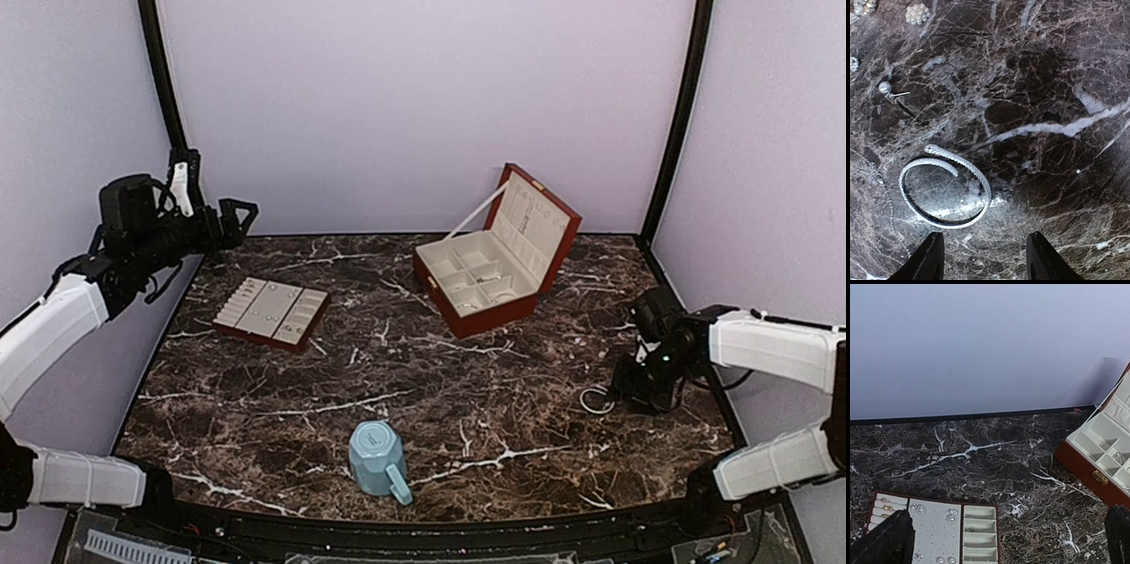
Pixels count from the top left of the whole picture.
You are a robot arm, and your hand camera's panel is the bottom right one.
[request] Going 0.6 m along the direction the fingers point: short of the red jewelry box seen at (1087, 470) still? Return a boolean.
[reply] false
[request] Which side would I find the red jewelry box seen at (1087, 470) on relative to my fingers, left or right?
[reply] right
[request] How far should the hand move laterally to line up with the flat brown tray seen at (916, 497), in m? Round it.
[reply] 0.15 to the left
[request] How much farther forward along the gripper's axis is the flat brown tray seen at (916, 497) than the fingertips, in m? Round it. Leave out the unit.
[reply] 0.20
